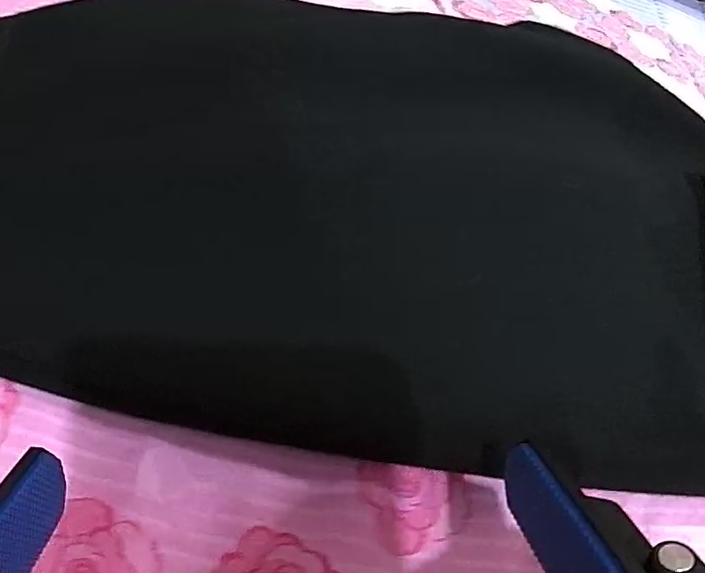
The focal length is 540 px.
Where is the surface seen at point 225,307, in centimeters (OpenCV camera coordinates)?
(-3.4, 0.6, 14.3)

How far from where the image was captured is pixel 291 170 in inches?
6.59

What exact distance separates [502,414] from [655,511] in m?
0.07

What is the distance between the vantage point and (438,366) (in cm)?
14.4

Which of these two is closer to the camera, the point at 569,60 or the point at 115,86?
the point at 115,86

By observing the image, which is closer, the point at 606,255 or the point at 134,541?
the point at 134,541

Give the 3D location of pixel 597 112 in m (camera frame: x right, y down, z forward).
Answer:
(0.112, -0.076, 0.214)

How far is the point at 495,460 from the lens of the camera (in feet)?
0.45

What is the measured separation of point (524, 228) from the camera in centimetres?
17.1

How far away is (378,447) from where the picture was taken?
0.14 metres

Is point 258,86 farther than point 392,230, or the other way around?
point 258,86

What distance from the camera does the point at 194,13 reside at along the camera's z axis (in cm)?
19.5

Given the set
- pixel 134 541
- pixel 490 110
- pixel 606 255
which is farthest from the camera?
pixel 490 110

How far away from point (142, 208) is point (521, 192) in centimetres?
12.5

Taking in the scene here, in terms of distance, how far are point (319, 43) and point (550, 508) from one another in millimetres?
180

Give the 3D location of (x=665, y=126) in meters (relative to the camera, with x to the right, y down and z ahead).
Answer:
(0.159, -0.078, 0.228)

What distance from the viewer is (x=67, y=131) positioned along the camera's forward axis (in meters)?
0.17

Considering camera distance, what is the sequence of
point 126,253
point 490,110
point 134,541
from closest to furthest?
point 134,541 < point 126,253 < point 490,110

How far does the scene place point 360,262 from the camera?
155 mm

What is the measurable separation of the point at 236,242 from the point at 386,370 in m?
0.06

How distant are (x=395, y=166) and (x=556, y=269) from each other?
0.06 m

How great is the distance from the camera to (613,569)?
0.229 feet

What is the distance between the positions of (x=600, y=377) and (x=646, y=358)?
22 millimetres
